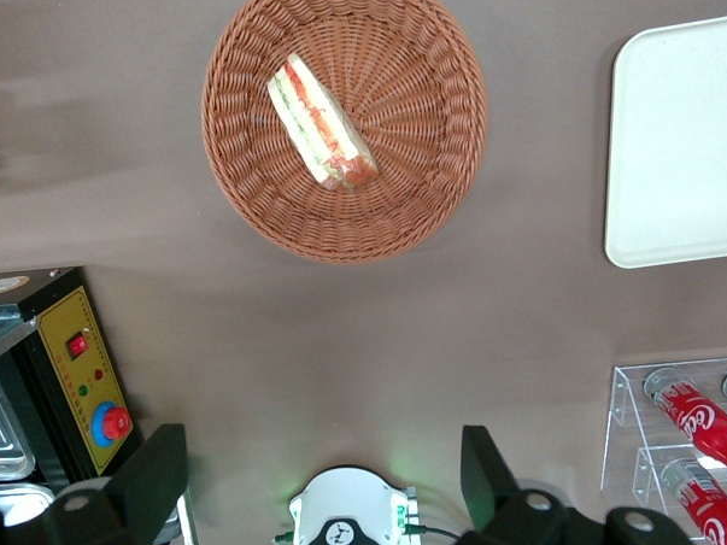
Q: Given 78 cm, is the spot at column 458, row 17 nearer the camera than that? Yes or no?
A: Yes
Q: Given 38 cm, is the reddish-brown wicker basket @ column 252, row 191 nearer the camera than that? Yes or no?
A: No
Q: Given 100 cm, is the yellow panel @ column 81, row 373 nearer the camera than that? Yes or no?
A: Yes
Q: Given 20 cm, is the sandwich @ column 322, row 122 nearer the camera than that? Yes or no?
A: No
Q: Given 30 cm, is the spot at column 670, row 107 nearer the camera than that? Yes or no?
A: No
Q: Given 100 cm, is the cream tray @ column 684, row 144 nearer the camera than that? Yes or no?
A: Yes
